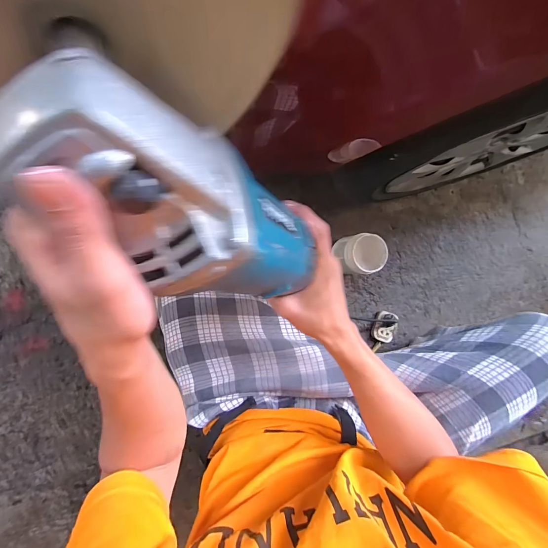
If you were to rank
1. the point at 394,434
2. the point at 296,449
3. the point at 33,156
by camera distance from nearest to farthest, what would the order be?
the point at 33,156 < the point at 394,434 < the point at 296,449

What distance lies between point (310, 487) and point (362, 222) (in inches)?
26.81

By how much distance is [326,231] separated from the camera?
1.035 feet

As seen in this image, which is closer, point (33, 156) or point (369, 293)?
point (33, 156)

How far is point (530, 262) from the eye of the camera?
94.2cm

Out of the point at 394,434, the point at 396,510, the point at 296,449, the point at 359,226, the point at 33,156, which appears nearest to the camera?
the point at 33,156

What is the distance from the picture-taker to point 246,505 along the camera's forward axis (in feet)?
1.17

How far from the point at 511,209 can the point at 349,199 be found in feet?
1.94

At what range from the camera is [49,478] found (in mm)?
732

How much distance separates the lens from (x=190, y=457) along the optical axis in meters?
0.52

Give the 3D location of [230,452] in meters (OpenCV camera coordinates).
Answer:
(-0.062, 0.256, 0.452)

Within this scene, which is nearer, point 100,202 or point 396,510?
point 100,202

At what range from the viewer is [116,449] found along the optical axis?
293 millimetres

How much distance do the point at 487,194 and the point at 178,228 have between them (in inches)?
40.83

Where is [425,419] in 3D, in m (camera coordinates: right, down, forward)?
(0.180, 0.172, 0.375)

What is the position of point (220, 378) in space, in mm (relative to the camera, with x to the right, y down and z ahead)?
(-89, 175, 528)

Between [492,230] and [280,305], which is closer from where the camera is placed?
[280,305]

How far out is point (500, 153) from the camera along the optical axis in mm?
636

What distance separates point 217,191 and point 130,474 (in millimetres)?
289

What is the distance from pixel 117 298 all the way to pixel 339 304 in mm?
245

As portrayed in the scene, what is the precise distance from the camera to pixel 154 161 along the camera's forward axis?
0.13 meters

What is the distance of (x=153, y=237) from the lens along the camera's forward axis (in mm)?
166

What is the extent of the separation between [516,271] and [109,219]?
1.12m
